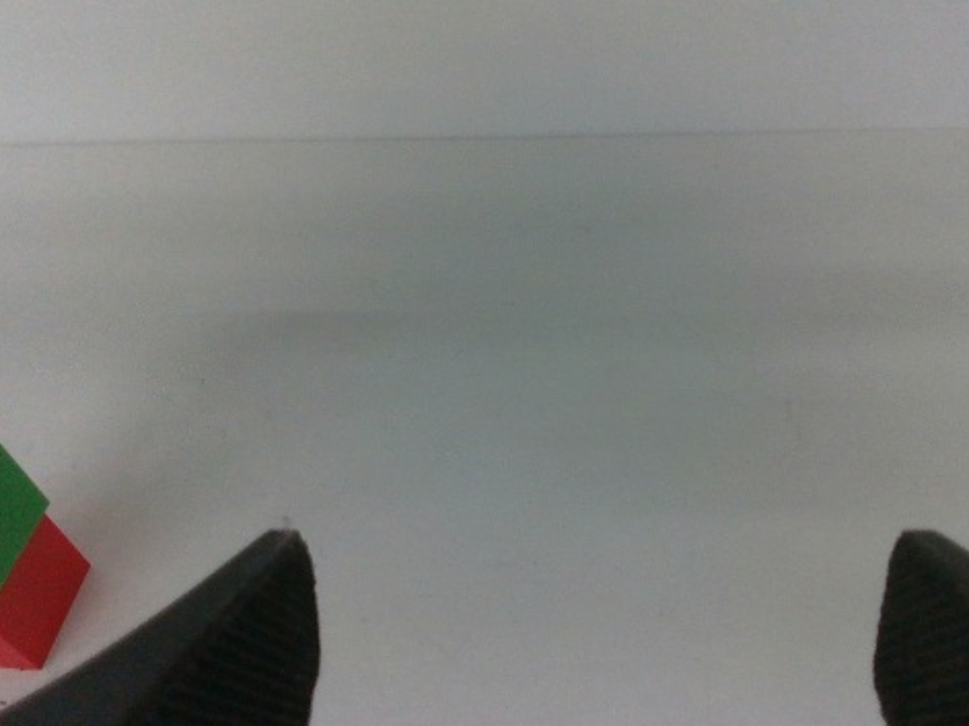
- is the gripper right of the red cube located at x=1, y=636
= yep
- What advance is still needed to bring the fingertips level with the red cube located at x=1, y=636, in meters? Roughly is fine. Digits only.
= 0.20
